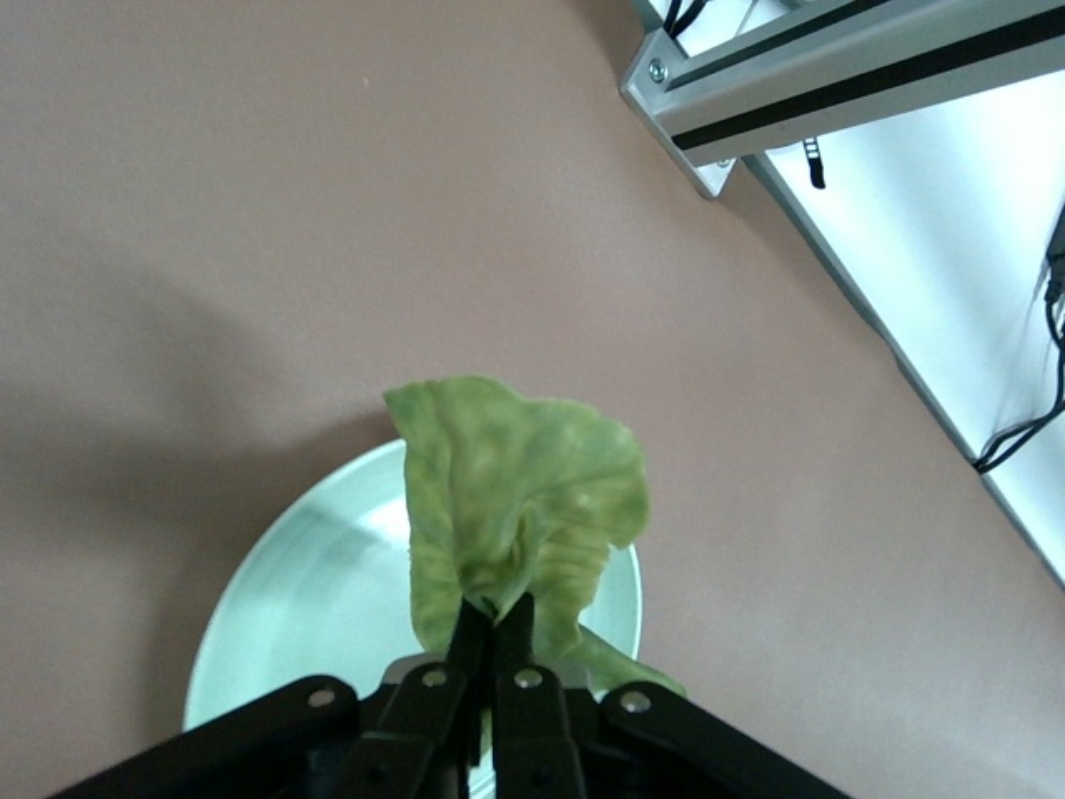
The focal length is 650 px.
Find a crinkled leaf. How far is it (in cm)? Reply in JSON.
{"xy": [516, 500], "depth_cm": 14.5}
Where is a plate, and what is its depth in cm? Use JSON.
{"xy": [317, 583], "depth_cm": 23.8}
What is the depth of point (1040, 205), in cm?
57.6
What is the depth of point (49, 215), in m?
0.19
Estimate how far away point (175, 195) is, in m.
0.21
